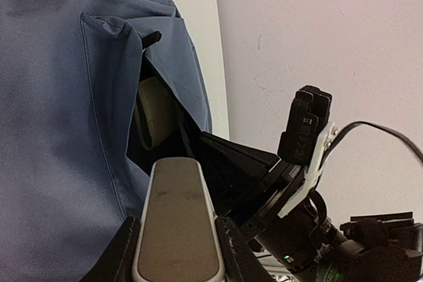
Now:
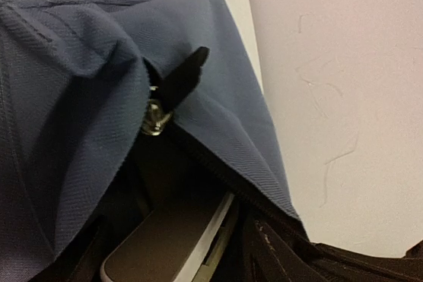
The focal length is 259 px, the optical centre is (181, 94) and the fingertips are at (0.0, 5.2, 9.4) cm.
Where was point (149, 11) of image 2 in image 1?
[141, 21]
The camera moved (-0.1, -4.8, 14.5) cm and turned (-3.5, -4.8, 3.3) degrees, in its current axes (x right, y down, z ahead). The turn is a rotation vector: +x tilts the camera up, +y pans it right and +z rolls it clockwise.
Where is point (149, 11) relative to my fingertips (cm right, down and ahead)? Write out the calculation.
Match in image 1: (141, 21)
Lens distortion: small
Without the rotation = (141, 21) rotated by (3.5, 4.8, -3.3) degrees = (158, 6)
Parallax in x = 158 − 149 = 9 px, too small to triangulate
Depth by eye ≈ 11.4 cm
Right of the camera ≈ -1.5 cm
Down from the camera ≈ -3.8 cm
From the fingertips = (right, down, depth) − fingertips = (-1.5, -3.8, 11.4) − (0.0, 5.2, 9.4) = (-1.5, -9.0, 2.0) cm
Between the fingers? no
